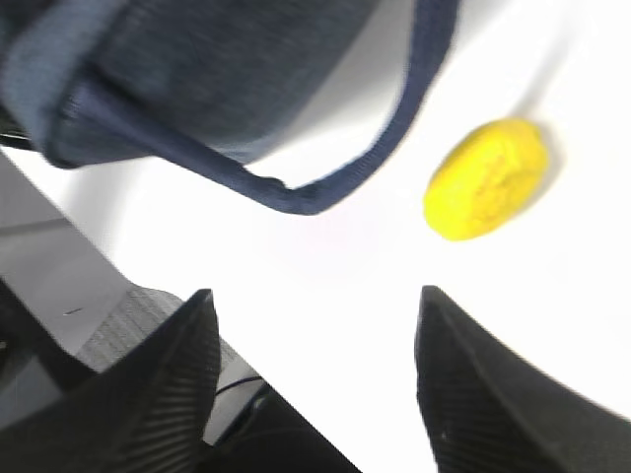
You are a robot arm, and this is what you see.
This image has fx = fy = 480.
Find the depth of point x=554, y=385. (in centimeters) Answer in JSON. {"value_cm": 8}
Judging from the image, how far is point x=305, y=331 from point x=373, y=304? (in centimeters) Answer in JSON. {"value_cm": 6}
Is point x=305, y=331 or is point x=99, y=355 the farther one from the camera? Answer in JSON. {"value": "point x=99, y=355"}
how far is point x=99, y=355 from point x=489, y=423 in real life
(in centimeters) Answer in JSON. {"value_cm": 179}
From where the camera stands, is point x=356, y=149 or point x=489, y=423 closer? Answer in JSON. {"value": "point x=489, y=423"}
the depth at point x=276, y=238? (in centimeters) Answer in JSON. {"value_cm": 34}
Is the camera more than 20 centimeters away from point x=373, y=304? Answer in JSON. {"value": true}
